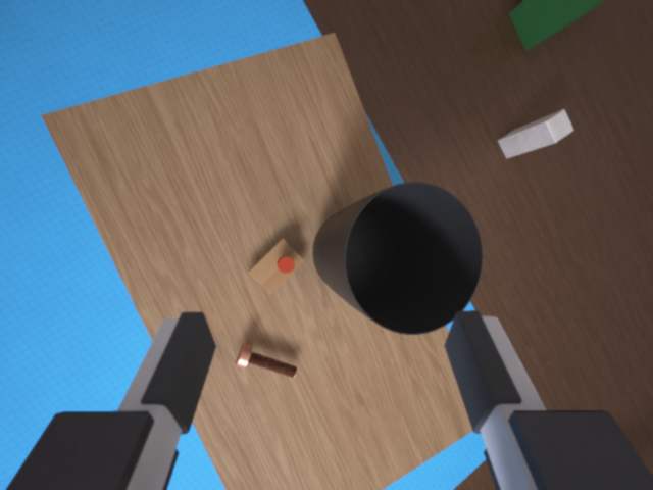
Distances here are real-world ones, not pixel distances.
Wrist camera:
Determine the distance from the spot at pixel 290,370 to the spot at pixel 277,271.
13 cm
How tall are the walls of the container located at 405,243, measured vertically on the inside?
17 cm
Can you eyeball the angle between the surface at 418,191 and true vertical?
1 degree
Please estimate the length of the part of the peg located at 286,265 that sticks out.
2 cm
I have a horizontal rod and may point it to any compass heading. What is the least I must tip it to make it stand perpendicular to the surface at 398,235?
4 degrees
